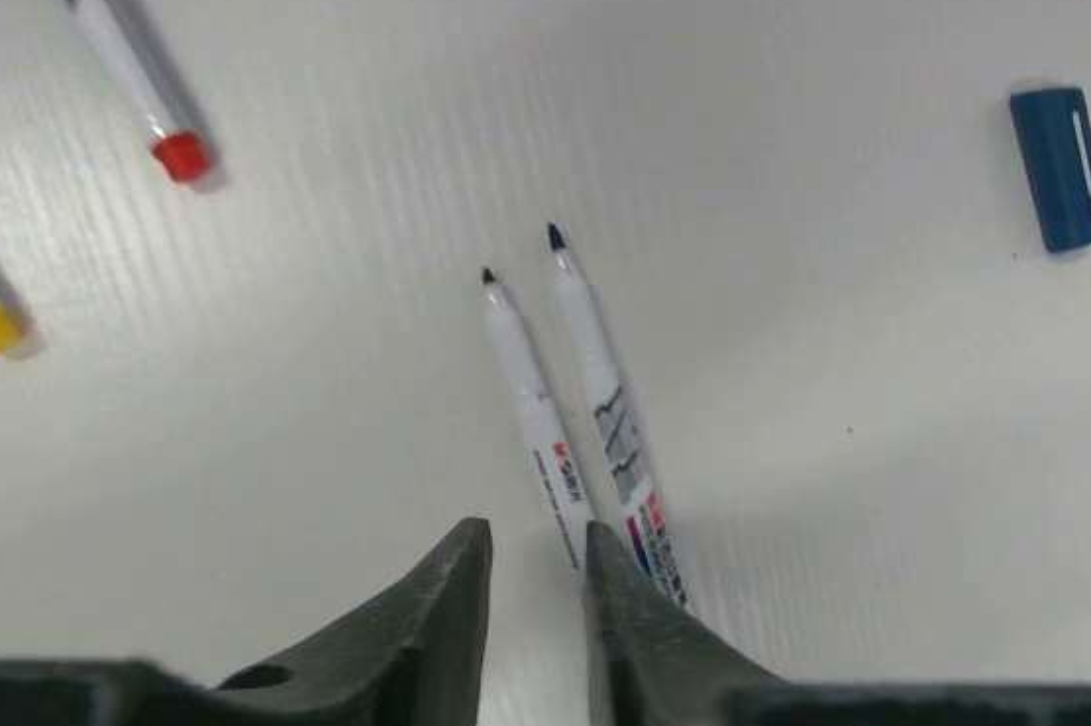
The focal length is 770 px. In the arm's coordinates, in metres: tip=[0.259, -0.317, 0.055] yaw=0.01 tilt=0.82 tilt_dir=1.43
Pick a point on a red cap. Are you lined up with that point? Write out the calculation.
Red cap: at (185, 157)
Going straight down, the gripper lands at: (553, 514)
Gap right in the image ≈ -0.081 m
Gap up in the image ≈ 0.082 m
Image right, in the arm's axes = (cos(yaw), sin(yaw)) = (cos(0.01), sin(0.01)) = (1.000, 0.010)
Image up, in the arm's axes = (-sin(yaw), cos(yaw)) = (-0.010, 1.000)
Move = gap right × image right + gap up × image up = -0.081 × (1.000, 0.010) + 0.082 × (-0.010, 1.000) = (-0.082, 0.081) m
Goal = tip + move = (0.259, -0.317) + (-0.082, 0.081) = (0.177, -0.236) m
Length of the move = √((-0.082)² + 0.081²) = 0.115 m
Lined up (within 0.02 m)? 0.115 ≥ 0.02, so no
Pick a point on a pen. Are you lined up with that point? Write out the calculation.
Pen: at (599, 373)
Going straight down, the gripper lands at: (553, 514)
Gap right in the image ≈ 0.011 m
Gap up in the image ≈ 0.034 m
Image right, in the arm's axes = (cos(yaw), sin(yaw)) = (cos(0.01), sin(0.01)) = (1.000, 0.010)
Image up, in the arm's axes = (-sin(yaw), cos(yaw)) = (-0.010, 1.000)
Move = gap right × image right + gap up × image up = 0.011 × (1.000, 0.010) + 0.034 × (-0.010, 1.000) = (0.011, 0.034) m
Goal = tip + move = (0.259, -0.317) + (0.011, 0.034) = (0.270, -0.283) m
Length of the move = √(0.011² + 0.034²) = 0.036 m
Lined up (within 0.02 m)? 0.036 ≥ 0.02, so no
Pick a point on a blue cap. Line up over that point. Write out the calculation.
Blue cap: at (1044, 112)
Going straight down, the gripper lands at: (553, 514)
Gap right in the image ≈ 0.121 m
Gap up in the image ≈ 0.098 m
Image right, in the arm's axes = (cos(yaw), sin(yaw)) = (cos(0.01), sin(0.01)) = (1.000, 0.010)
Image up, in the arm's axes = (-sin(yaw), cos(yaw)) = (-0.010, 1.000)
Move = gap right × image right + gap up × image up = 0.121 × (1.000, 0.010) + 0.098 × (-0.010, 1.000) = (0.120, 0.099) m
Goal = tip + move = (0.259, -0.317) + (0.120, 0.099) = (0.379, -0.218) m
Length of the move = √(0.120² + 0.099²) = 0.156 m
Lined up before moving (within 0.02 m)? 0.156 ≥ 0.02, so no
